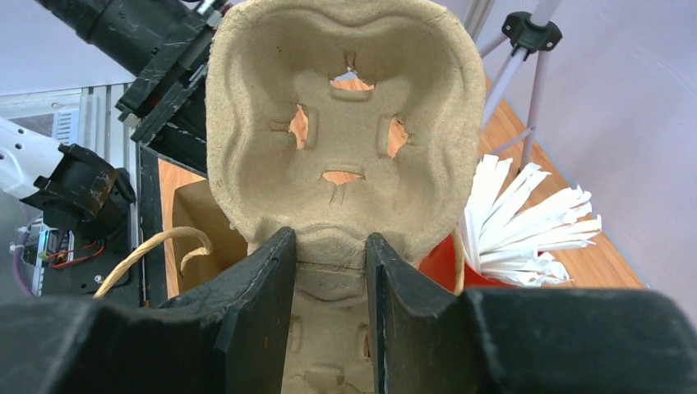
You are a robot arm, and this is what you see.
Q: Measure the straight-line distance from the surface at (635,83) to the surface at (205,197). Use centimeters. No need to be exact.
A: It's about 62 cm.
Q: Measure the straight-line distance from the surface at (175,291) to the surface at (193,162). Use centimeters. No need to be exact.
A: It's about 31 cm.
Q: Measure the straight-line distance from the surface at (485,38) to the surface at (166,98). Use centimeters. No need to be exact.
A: It's about 78 cm.
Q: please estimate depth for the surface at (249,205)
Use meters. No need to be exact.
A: About 0.15 m.
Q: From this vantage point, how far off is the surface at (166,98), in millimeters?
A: Close to 208 mm.
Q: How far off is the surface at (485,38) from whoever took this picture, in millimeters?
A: I'd estimate 794 mm.
